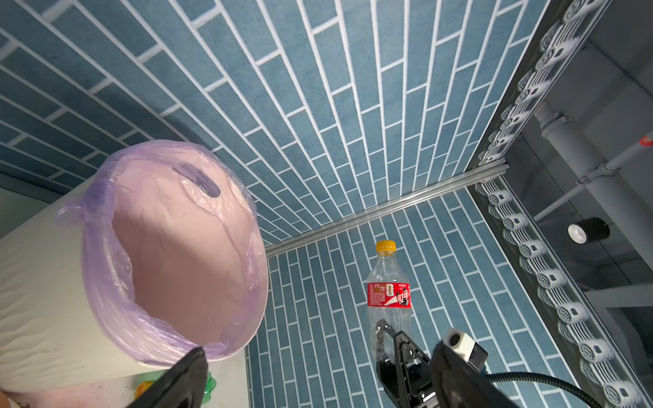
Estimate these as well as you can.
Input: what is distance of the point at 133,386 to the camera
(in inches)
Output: ~16.8 inches.
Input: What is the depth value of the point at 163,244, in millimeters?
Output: ~438 millimeters.
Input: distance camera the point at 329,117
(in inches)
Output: ~16.6 inches.
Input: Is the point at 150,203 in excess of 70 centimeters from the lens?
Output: No.
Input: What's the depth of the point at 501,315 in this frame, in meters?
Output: ~0.612 meters.
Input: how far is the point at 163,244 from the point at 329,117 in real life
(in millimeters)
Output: ~385 millimeters.
